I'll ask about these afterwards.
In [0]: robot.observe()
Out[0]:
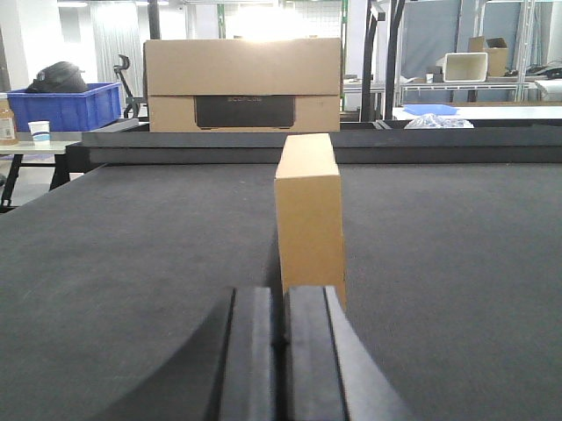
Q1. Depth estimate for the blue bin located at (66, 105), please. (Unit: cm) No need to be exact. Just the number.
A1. 176

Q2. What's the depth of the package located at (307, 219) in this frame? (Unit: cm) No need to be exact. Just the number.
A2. 36

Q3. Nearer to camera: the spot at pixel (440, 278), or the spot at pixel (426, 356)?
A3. spot at pixel (426, 356)

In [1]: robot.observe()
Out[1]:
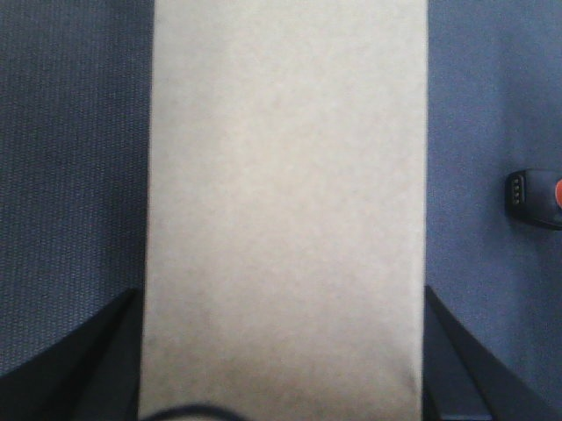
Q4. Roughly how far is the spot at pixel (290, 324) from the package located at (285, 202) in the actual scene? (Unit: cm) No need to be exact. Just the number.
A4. 2

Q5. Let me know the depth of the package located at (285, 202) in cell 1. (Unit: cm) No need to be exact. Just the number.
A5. 8

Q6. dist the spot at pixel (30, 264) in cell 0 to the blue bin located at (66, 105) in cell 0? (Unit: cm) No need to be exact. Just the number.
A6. 140

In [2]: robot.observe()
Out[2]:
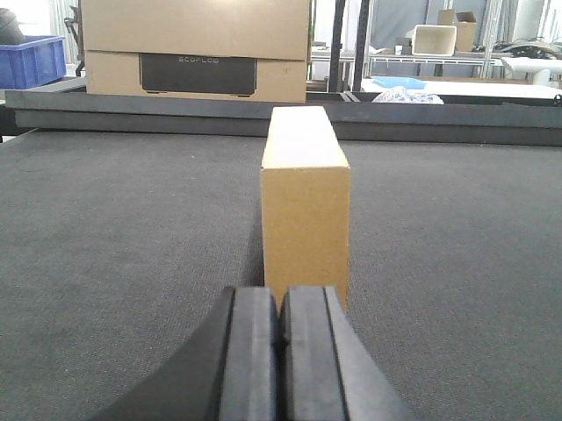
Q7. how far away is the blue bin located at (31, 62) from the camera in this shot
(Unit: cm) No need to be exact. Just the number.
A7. 165

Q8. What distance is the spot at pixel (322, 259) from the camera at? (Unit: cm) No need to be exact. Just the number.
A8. 27

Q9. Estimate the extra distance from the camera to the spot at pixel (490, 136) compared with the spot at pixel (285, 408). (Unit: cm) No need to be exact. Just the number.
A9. 88

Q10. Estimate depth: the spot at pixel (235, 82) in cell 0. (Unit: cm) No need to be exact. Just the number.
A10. 104

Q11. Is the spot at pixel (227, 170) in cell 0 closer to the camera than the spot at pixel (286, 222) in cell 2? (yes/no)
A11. no

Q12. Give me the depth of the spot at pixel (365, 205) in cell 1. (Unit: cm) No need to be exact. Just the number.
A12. 8

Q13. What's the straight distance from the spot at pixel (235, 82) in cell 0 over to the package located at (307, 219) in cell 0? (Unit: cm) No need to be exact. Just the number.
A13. 75

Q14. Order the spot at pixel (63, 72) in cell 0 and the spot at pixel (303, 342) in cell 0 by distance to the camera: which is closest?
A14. spot at pixel (303, 342) in cell 0

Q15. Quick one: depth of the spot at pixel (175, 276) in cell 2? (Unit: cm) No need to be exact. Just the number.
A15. 42

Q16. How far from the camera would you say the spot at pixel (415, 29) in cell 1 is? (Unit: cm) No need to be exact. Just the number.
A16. 8

